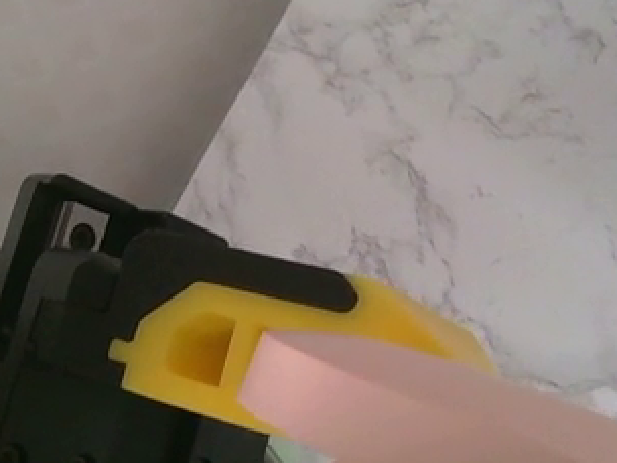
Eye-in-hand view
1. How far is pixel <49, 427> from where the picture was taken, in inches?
5.4 in
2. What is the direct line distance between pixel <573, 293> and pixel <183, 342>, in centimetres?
33.7 cm
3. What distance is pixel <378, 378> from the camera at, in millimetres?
71 mm
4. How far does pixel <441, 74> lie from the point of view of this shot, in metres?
0.526 m
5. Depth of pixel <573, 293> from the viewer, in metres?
0.420 m
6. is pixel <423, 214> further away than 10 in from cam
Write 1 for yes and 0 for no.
1
